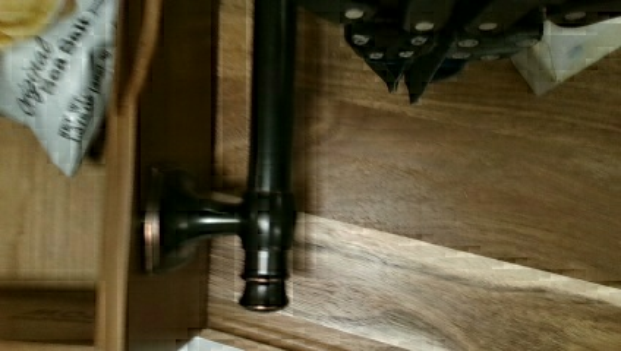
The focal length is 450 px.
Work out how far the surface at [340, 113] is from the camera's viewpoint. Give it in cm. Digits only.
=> 28.1
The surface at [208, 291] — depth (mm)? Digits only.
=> 286
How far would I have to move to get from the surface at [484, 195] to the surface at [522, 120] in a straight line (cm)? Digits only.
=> 5.0
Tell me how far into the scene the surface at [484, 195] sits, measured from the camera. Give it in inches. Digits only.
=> 10.6
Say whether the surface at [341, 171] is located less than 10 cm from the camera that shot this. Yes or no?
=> no
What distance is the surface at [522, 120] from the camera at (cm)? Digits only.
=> 26.8
